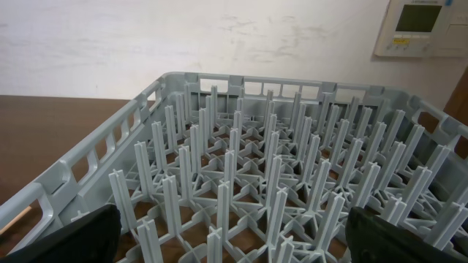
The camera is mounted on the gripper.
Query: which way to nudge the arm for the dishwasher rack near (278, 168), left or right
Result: right
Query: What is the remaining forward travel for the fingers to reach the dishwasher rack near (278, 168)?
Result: ~151 millimeters
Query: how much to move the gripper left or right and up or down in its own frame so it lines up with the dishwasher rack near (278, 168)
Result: right 50 millimeters, then down 76 millimeters
